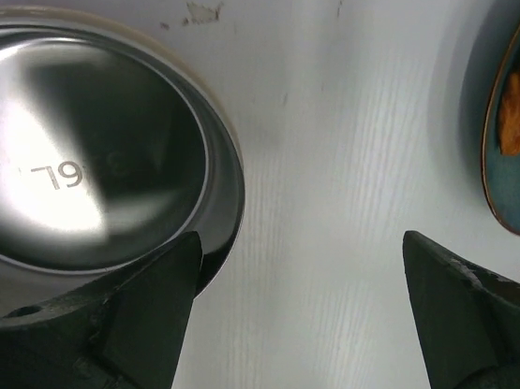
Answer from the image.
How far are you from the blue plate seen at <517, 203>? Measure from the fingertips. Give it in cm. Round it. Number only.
20

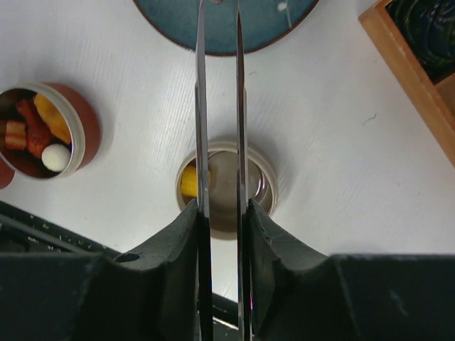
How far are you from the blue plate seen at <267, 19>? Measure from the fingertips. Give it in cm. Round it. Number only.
21

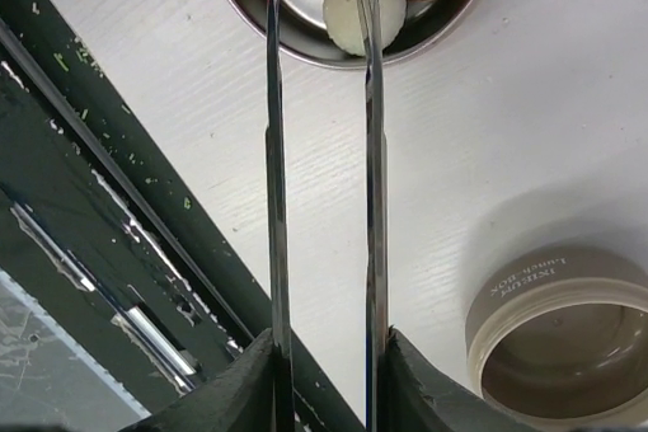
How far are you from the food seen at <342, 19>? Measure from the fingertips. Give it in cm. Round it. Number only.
12

